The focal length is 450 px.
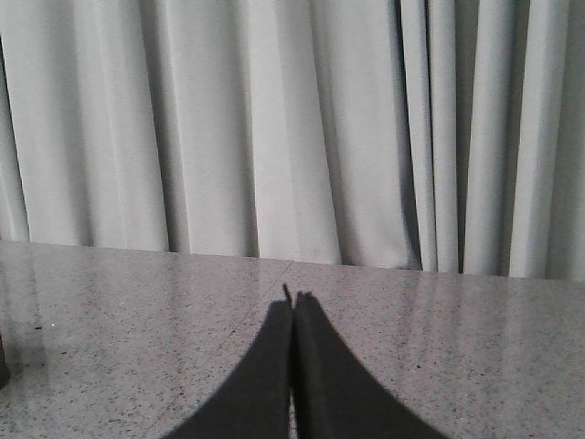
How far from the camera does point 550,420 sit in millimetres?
313

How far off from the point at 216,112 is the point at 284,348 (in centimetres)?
61.9

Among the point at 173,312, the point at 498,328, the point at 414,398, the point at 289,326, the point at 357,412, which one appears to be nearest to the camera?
the point at 357,412

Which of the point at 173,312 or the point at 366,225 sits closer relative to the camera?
the point at 173,312

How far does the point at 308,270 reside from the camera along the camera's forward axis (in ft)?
2.054

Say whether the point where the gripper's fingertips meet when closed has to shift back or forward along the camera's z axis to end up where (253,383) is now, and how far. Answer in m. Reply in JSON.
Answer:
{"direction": "back", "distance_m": 0.041}

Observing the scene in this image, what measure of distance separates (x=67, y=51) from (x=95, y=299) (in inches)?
17.47

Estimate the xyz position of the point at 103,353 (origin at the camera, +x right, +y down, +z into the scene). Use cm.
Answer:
(-17.7, 13.2, 41.7)

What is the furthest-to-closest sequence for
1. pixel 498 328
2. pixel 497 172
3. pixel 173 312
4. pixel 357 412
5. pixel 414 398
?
pixel 497 172
pixel 173 312
pixel 498 328
pixel 414 398
pixel 357 412

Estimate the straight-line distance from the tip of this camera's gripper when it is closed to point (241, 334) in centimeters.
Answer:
34.6

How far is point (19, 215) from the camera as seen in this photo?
0.798m

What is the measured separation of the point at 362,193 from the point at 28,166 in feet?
1.852

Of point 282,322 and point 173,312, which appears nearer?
point 282,322

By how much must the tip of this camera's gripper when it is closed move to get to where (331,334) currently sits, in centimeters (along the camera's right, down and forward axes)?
(0.7, -0.6, -2.4)

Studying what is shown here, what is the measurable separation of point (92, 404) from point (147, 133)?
0.457 metres

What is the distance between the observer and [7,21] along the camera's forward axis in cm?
71.5

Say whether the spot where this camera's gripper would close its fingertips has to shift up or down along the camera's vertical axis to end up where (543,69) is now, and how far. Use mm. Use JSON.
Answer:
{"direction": "up", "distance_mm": 198}

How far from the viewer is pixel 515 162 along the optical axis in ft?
1.933

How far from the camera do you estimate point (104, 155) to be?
766mm

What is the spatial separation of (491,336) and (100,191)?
0.653 meters

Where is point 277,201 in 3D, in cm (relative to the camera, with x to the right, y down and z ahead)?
(-2.8, -1.2, 66.2)

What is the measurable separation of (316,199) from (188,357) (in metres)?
0.307

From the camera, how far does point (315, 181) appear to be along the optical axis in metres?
0.640

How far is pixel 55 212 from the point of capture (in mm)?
774

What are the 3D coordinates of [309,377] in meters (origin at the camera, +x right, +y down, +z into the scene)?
(0.002, 0.029, 0.079)

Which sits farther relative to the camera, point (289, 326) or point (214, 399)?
point (289, 326)

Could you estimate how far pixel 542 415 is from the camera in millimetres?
319
